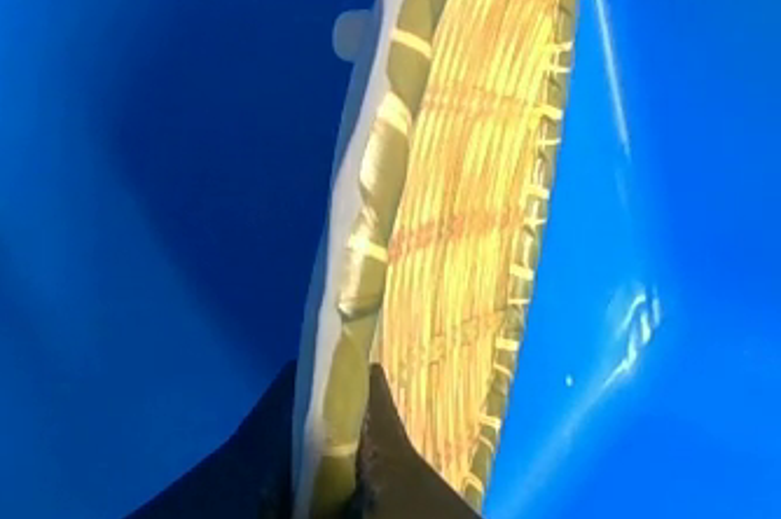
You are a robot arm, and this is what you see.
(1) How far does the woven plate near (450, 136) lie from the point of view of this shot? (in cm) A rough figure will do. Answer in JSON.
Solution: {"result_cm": 17}
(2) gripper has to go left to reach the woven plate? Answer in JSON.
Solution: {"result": false}
